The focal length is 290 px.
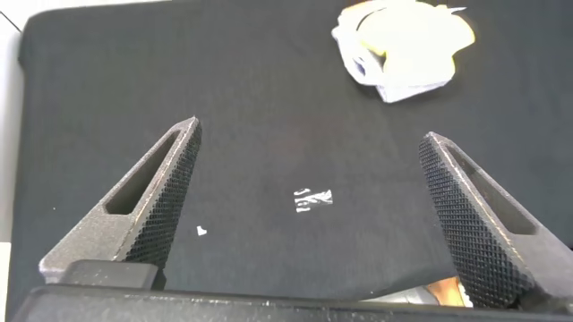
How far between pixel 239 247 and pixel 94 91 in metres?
0.367

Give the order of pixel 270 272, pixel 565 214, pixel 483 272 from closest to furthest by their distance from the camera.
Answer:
pixel 483 272, pixel 270 272, pixel 565 214

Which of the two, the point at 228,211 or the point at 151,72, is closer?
the point at 228,211

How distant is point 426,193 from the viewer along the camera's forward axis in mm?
471

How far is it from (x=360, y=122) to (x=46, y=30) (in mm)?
599

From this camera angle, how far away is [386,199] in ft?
1.513

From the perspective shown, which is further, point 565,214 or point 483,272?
point 565,214

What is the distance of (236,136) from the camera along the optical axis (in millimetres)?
483

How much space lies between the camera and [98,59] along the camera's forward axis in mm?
518

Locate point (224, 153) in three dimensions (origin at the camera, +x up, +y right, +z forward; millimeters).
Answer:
(10, -92, 470)

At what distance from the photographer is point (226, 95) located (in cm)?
50.9

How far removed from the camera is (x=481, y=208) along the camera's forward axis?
0.084 metres

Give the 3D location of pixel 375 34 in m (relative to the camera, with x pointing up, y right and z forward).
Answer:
(0.203, 0.154, 0.467)

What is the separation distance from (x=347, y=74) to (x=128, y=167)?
41.5 cm

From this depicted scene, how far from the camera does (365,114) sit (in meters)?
0.517

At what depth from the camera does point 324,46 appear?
0.563 m

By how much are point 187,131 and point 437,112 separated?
1.761 feet
